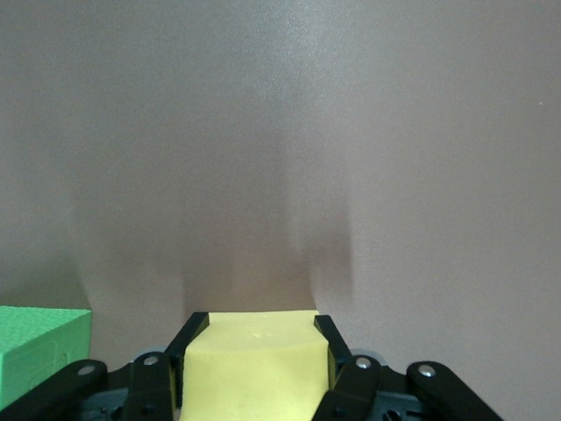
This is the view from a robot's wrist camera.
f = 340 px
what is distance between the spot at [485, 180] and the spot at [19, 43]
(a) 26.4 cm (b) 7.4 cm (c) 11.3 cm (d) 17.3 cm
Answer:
(a)
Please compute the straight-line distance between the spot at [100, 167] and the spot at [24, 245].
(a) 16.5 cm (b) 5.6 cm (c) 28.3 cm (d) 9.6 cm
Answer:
(b)
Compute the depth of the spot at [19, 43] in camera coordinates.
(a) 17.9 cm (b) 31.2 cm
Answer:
(a)
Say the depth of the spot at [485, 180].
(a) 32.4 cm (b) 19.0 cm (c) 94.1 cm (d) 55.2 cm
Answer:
(b)
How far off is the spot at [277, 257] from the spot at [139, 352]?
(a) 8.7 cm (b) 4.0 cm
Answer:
(a)
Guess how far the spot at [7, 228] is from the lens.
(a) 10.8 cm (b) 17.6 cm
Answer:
(b)
